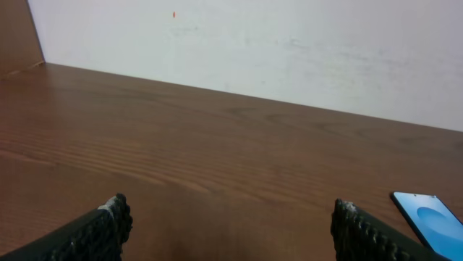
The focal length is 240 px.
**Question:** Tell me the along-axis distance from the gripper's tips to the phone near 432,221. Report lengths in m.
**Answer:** 0.162 m

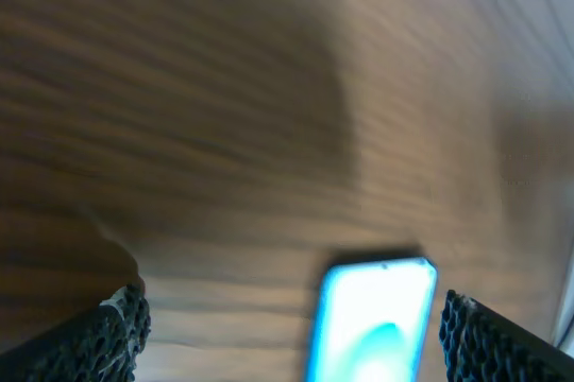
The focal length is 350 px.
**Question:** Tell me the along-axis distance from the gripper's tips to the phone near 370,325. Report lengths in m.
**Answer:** 0.041 m

